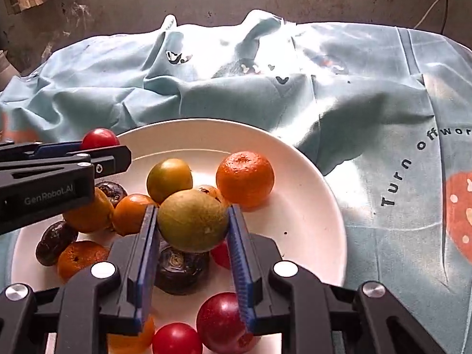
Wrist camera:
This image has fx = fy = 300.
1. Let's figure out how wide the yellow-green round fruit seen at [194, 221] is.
27 millimetres
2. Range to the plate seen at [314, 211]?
201 millimetres
